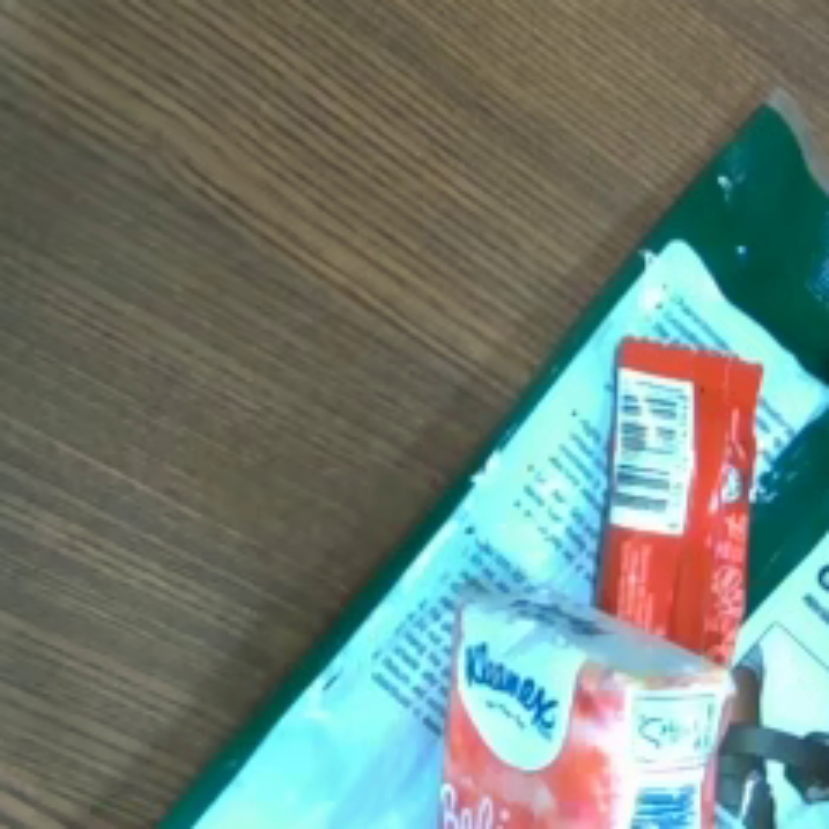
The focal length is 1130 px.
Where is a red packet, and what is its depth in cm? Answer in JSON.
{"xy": [685, 435], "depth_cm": 23.4}
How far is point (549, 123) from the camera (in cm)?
25.2
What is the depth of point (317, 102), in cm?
24.0
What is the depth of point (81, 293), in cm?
23.0
